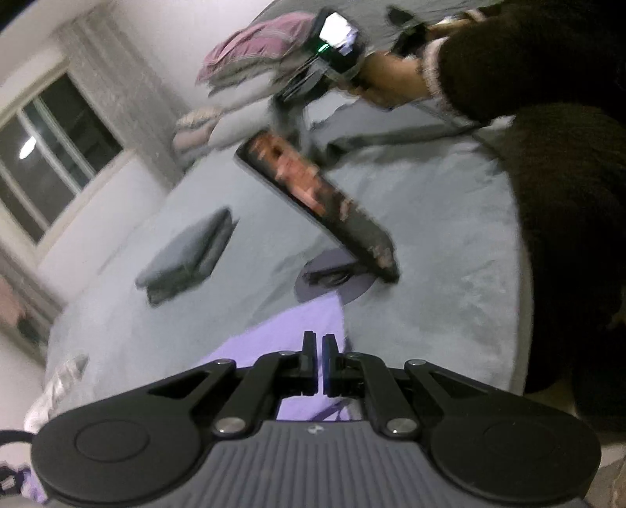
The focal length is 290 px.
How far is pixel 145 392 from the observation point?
0.06m

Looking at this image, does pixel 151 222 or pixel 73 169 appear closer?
pixel 151 222

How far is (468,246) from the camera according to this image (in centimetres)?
22.4

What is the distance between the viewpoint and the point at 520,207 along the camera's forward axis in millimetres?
213

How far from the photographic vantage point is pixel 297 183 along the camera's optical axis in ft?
0.68

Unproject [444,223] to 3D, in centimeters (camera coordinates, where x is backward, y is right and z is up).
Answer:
(-25.6, 12.3, 4.4)

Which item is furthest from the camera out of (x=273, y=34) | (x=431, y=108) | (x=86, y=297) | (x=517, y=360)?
(x=86, y=297)

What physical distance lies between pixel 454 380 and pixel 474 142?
362 mm

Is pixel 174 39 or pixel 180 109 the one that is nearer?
pixel 174 39

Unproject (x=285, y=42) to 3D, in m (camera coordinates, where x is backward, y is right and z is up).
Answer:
(-0.896, -0.117, 0.912)

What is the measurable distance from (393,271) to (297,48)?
1.17 meters

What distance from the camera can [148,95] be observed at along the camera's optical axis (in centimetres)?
210.6

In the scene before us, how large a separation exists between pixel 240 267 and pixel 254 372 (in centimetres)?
33.3

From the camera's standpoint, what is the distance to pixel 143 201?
7.768 feet

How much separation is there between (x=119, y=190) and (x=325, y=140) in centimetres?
245.7

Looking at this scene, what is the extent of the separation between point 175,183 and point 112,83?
1249 millimetres

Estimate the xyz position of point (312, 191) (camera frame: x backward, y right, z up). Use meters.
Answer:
(-0.220, -0.002, 0.061)

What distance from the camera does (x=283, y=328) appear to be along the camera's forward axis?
0.27 metres

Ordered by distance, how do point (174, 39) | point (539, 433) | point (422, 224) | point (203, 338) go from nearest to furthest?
point (539, 433) < point (422, 224) < point (203, 338) < point (174, 39)

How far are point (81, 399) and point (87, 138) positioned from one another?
281.5cm

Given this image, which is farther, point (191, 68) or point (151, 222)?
point (191, 68)

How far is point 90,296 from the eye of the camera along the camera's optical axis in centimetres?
97.8

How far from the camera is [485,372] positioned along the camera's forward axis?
15.2 centimetres
